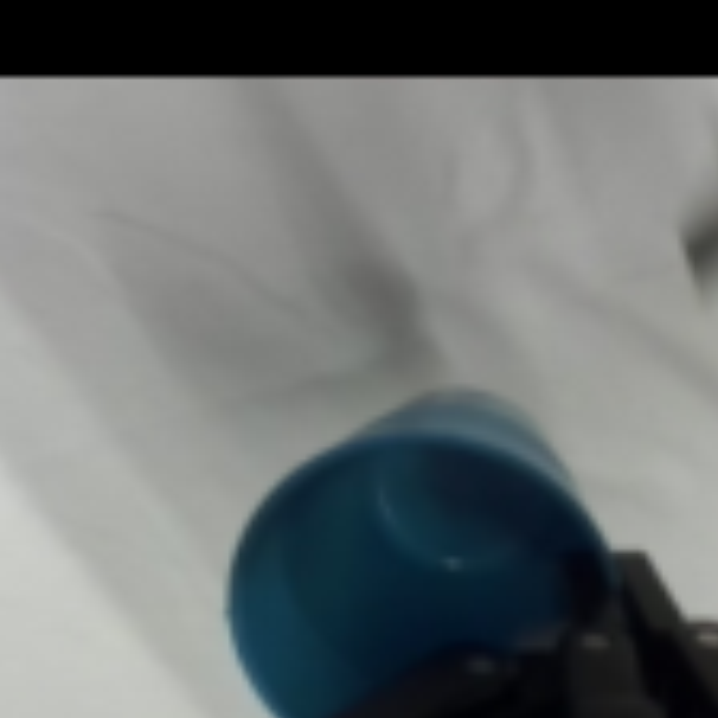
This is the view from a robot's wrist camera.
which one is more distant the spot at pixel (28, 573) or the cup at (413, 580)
spot at pixel (28, 573)
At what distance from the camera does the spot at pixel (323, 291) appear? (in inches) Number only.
12.1
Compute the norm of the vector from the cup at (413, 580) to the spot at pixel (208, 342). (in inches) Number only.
5.8
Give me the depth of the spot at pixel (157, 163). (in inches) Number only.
11.8
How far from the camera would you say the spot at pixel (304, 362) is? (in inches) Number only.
12.3
